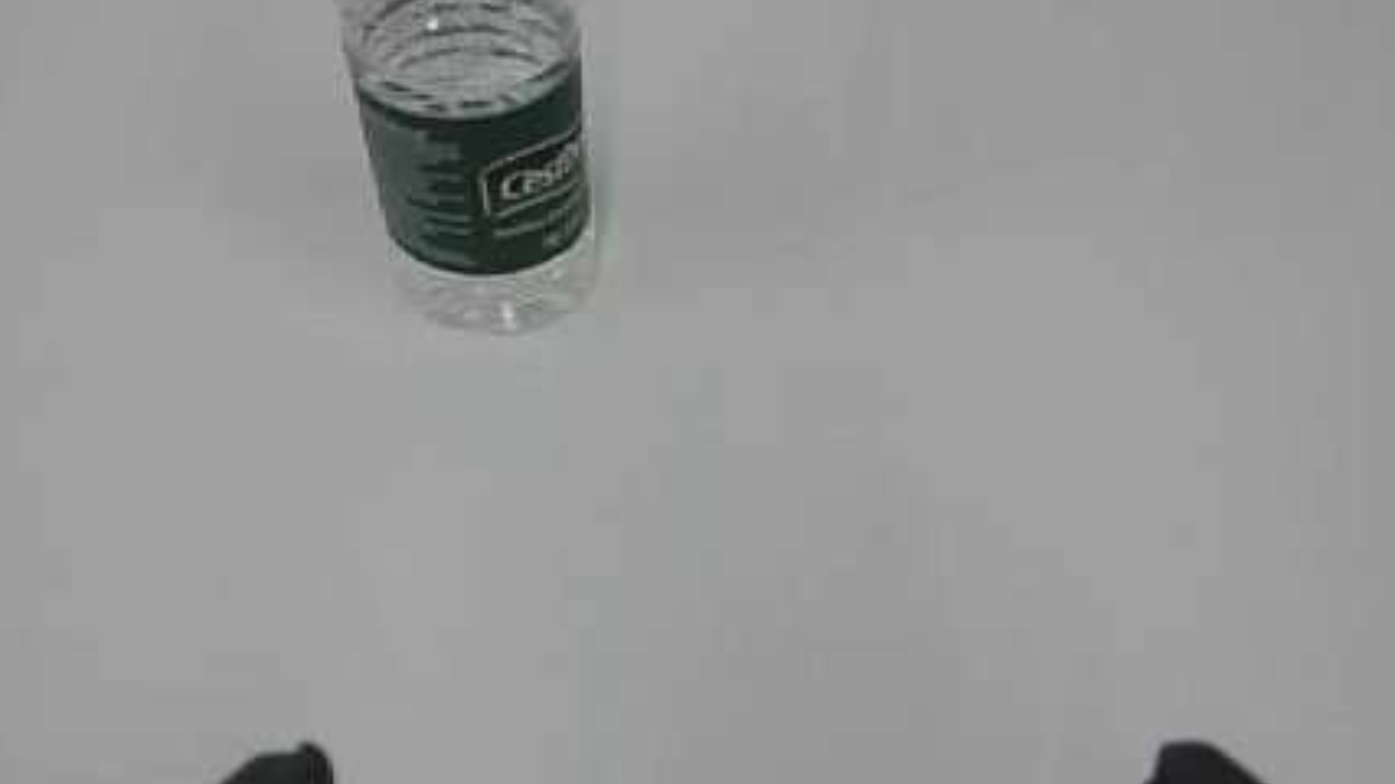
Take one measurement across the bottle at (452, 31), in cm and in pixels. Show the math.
Real span ≈ 5.8 cm
Opposite edges: (345, 49), (577, 11)
Span in pixels = √((577 - 345)² + (49 - 11)²) = 235 px
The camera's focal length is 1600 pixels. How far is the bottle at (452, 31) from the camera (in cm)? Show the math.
Distance = focal length × real span / span in pixels = 1600 × 5.8 / 235 = 39.5 cm
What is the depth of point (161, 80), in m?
0.528
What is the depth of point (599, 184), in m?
0.499
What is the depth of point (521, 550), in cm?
41.3
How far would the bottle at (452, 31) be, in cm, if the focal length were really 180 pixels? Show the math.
Distance = focal length × real span / span in pixels = 180 × 5.8 / 235 = 4.4 cm
